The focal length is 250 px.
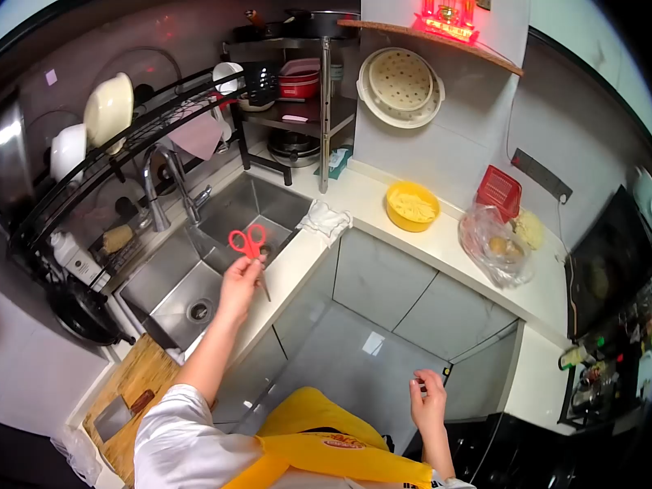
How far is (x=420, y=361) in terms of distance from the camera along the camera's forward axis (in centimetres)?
134.1

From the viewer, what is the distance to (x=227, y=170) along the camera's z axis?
102.5 cm

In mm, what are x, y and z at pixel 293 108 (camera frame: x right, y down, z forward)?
(-123, -571, 933)

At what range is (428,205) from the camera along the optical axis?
88.7 centimetres

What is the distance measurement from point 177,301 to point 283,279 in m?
0.531

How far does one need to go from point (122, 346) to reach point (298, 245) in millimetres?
680

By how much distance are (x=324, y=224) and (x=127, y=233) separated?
2.161 ft

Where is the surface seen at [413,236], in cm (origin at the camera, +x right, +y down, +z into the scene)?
(41.1, -3.7, 113.3)

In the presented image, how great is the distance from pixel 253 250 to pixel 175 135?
0.590 metres

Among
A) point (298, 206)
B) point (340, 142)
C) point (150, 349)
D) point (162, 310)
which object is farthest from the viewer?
point (298, 206)

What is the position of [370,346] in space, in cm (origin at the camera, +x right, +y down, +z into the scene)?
(28.8, 62.5, 144.8)

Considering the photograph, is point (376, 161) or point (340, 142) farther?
point (340, 142)

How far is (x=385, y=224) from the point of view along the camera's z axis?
1105mm

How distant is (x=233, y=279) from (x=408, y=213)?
0.679 m

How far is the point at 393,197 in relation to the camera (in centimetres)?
91.9

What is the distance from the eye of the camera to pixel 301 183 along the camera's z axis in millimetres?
1059

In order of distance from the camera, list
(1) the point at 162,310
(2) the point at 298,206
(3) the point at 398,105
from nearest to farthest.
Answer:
(3) the point at 398,105
(1) the point at 162,310
(2) the point at 298,206

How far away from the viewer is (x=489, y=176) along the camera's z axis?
3.233ft

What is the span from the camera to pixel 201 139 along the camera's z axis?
0.757 meters

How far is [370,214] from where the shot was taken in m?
1.074

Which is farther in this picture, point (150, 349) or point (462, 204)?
point (462, 204)

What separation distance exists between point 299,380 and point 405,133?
1455 mm

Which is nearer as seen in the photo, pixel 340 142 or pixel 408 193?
pixel 408 193
